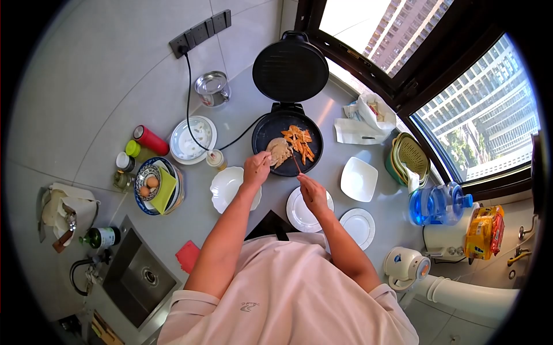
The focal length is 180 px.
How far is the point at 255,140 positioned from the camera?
681 mm

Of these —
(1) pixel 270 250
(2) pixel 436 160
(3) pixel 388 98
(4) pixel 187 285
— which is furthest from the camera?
(3) pixel 388 98

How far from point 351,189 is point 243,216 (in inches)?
17.81

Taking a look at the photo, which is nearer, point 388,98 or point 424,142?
point 424,142

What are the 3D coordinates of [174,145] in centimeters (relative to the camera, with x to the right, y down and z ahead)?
(-43.4, -12.2, 66.5)

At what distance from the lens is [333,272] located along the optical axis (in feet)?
1.16

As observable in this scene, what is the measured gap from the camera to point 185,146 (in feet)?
2.27

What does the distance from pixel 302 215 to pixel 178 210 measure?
50.1cm

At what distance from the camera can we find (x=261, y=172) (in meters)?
0.53

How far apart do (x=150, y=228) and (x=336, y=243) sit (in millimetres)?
727

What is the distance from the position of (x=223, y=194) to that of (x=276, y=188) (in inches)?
7.84

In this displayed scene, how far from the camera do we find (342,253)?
0.43m

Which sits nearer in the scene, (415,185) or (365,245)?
(415,185)

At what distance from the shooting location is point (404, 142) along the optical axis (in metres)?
0.68

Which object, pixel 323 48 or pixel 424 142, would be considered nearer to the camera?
pixel 424 142

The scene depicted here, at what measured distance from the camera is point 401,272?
514mm

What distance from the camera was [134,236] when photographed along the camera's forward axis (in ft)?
2.08

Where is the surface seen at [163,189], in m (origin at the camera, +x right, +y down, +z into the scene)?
(-0.405, 0.056, 0.550)

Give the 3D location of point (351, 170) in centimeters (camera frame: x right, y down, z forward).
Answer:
(30.3, -1.5, 66.6)

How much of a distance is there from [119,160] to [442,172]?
1358 millimetres

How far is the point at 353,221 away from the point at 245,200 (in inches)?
18.88

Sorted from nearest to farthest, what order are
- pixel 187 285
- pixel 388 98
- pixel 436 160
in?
pixel 187 285 < pixel 436 160 < pixel 388 98

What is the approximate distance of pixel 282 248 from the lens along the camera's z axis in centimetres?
43.5
